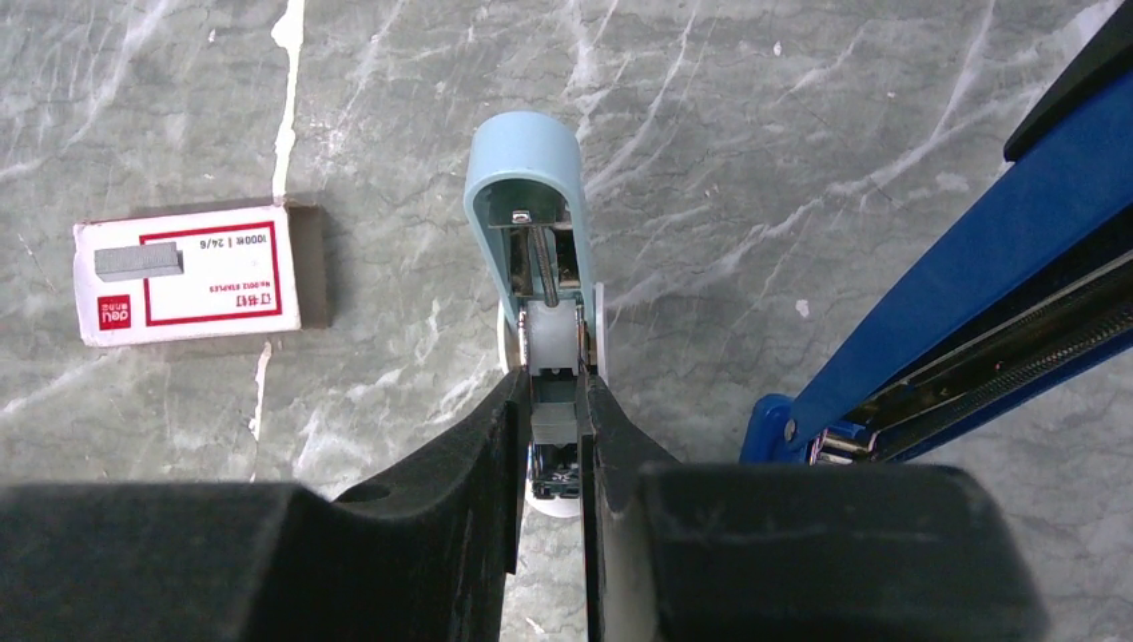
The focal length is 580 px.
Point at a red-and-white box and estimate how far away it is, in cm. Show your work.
Position in the image: (189, 274)
Edges: (75, 290), (320, 260)
Size in pixels = √((320 - 75)² + (290 - 260)²) = 247 px
True size ≈ 7.2 cm
Distance = focal length · true size / size in pixels = 580 · 7.2 / 247 = 16.9 cm
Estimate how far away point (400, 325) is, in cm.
17.7
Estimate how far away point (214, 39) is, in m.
0.183
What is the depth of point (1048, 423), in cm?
16.1
